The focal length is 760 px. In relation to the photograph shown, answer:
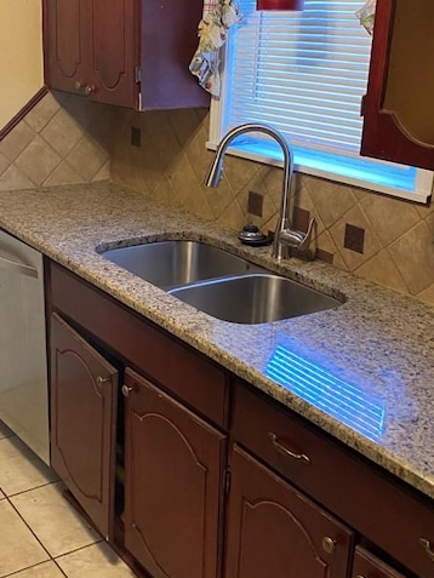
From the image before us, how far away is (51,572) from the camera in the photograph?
2314mm

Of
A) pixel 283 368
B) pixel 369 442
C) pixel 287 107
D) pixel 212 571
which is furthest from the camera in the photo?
pixel 287 107

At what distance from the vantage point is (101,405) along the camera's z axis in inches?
87.9

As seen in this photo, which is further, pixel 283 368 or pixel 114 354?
pixel 114 354

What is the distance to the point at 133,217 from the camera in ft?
8.78

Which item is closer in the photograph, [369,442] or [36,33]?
[369,442]

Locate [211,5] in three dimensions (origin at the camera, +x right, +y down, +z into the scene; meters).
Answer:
(-0.02, -0.91, 2.40)

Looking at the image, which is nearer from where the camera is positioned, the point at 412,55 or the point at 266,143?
the point at 412,55

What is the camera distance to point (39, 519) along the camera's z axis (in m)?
2.55

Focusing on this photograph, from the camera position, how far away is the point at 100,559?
7.82 ft

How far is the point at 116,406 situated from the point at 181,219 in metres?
0.79

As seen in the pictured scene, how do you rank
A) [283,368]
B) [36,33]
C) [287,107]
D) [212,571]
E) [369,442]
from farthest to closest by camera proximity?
[36,33]
[287,107]
[212,571]
[283,368]
[369,442]

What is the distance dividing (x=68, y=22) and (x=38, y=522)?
1.77 metres

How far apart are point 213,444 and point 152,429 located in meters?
0.29

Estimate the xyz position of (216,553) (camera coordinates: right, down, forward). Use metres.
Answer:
(0.00, 0.64, 1.87)

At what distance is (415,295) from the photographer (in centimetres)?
204

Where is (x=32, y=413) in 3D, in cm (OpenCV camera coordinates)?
(-67, 45, 272)

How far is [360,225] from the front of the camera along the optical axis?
2150mm

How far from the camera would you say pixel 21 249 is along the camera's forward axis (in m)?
2.53

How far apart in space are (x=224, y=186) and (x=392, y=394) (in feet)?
4.09

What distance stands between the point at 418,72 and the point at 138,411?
43.9 inches

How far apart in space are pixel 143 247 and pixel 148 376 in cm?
59

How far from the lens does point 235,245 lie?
2400 millimetres
